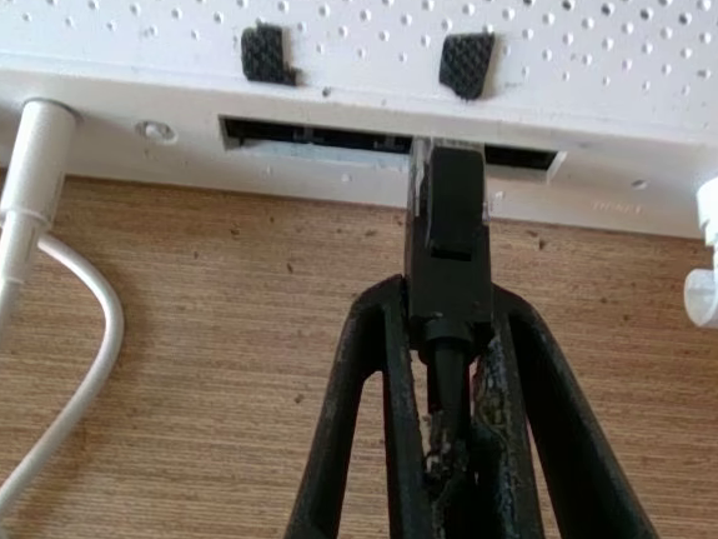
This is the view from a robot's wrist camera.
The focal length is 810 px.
<question>Distance of the point at (241,534) from the lens (inches)?</question>
<answer>About 5.4 inches.</answer>
<question>How much larger is the depth of the point at (624,211) than that of the point at (691,55) (inches)?</question>
<answer>About 0.8 inches.</answer>
<question>The point at (664,297) is how far from the camera (inches)?</question>
<answer>About 6.1 inches.</answer>
<question>From the camera's point of view, which is nearer: the point at (443,185) or the point at (566,245)?</question>
<answer>The point at (443,185).</answer>
<question>What depth does the camera see the point at (171,39) at (inches)?</question>
<answer>About 5.0 inches.</answer>
<question>Quick check: how far is the point at (241,534) from the point at (664,297) (inches)?</question>
<answer>About 3.6 inches.</answer>
<question>If I drew a straight line from the point at (566,245) to the point at (171,39), how long would it be (inches)?</question>
<answer>About 3.2 inches.</answer>
